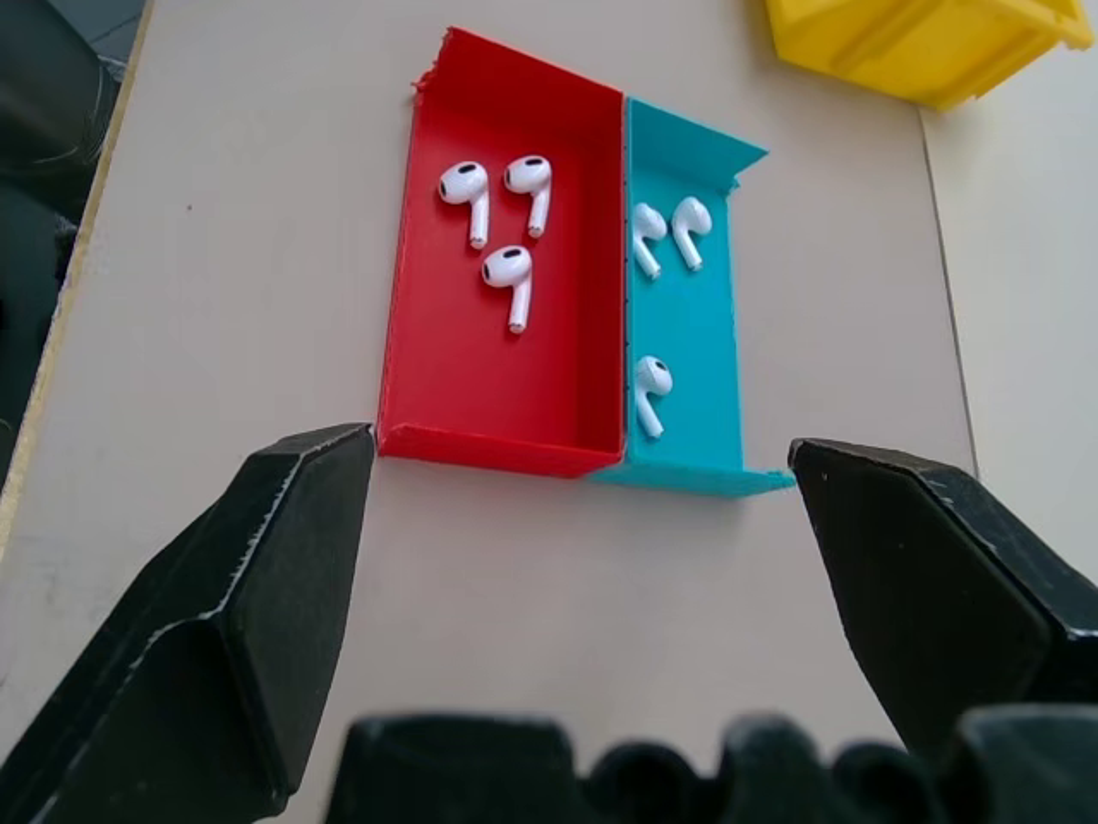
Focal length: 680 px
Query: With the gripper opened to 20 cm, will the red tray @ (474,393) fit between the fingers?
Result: Yes.
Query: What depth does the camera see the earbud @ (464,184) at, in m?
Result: Maybe 0.244 m.
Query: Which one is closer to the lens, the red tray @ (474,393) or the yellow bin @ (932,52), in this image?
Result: The red tray is closer.
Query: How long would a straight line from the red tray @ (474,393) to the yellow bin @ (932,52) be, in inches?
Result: Around 13.1 in.
